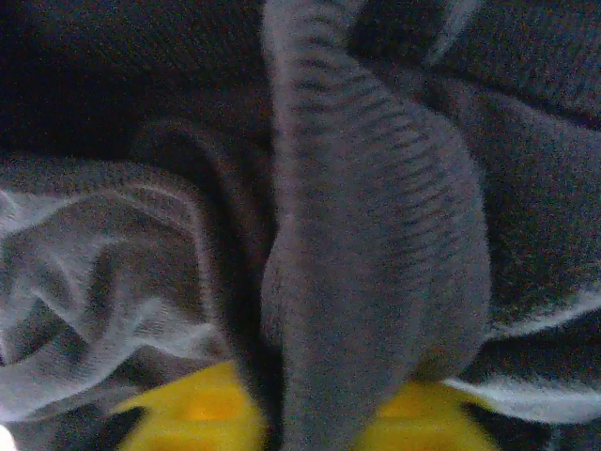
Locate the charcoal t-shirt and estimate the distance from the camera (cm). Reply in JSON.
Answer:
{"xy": [376, 236], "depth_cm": 6.5}

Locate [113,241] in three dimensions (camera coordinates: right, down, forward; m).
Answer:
(-0.053, 0.004, 0.107)

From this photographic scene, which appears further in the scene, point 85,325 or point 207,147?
point 85,325

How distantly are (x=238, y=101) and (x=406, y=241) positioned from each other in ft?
0.20

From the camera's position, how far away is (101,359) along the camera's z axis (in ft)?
0.39

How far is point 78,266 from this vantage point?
111 millimetres

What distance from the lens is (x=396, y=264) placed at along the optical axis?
0.214ft

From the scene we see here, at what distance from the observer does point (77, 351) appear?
12.2cm

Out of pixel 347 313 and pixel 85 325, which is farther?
pixel 85 325

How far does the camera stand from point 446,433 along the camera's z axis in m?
0.06

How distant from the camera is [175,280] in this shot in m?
0.10

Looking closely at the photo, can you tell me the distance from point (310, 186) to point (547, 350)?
84 millimetres

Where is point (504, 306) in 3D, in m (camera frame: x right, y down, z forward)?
(0.053, 0.020, 0.092)

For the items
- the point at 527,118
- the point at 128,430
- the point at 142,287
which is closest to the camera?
the point at 128,430

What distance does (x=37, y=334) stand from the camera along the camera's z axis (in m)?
0.12

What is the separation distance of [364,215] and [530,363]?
0.230ft

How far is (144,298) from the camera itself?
10.7 centimetres
